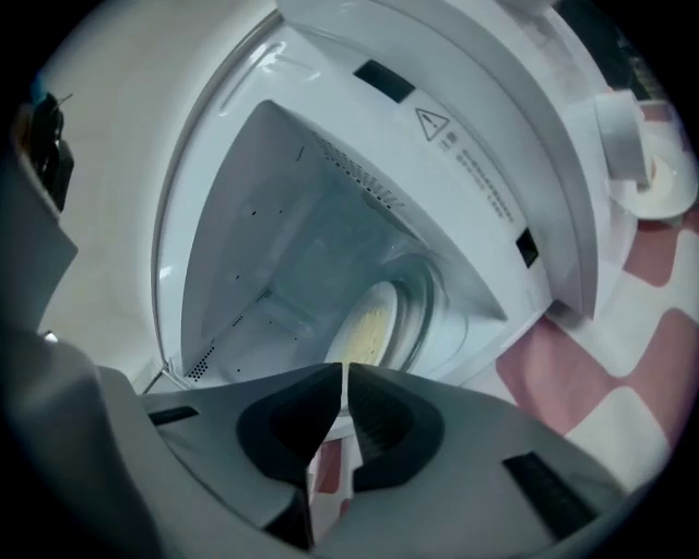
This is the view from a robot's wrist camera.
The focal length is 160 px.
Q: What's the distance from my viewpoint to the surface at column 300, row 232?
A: 28.5 centimeters
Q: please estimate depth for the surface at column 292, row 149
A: 8.9 centimeters
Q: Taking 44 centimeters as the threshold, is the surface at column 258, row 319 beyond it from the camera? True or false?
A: false
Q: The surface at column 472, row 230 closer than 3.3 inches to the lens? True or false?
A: true
